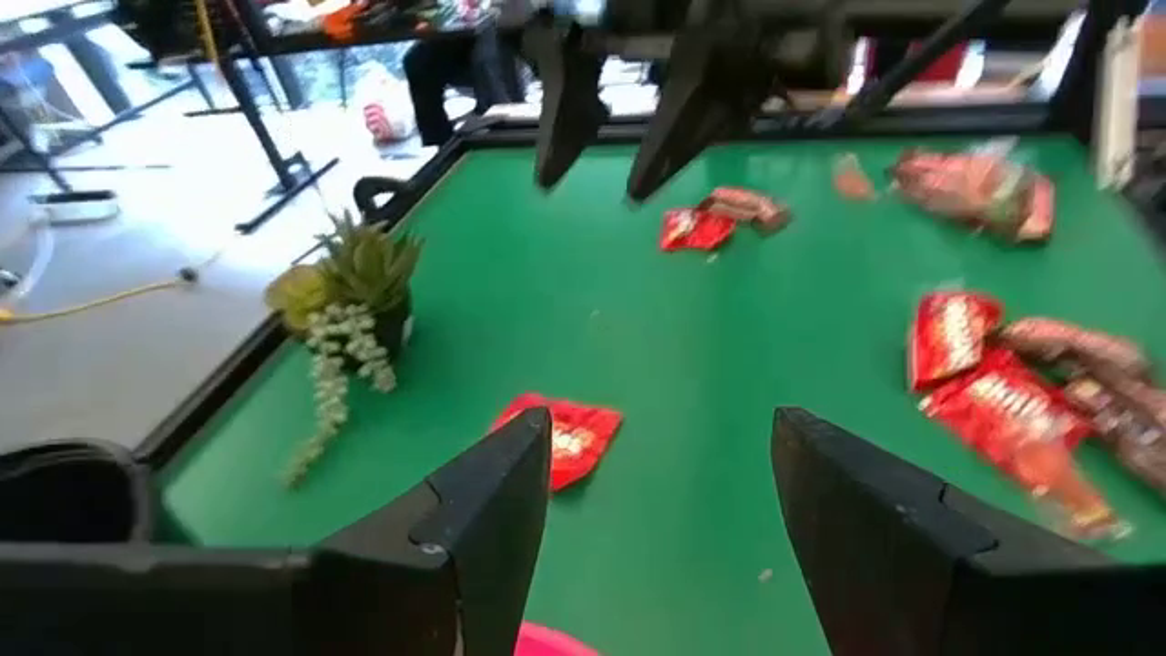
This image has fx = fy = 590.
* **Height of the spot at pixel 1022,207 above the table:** 2.0cm
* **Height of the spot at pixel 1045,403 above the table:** 1.9cm
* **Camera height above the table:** 31.3cm
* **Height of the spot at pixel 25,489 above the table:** 11.8cm
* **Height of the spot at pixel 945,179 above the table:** 2.2cm
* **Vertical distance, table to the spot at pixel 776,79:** 21.5cm
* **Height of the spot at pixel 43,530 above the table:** 9.3cm
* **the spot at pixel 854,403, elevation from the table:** 0.0cm
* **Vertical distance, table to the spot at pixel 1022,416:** 1.7cm
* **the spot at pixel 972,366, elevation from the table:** 2.0cm
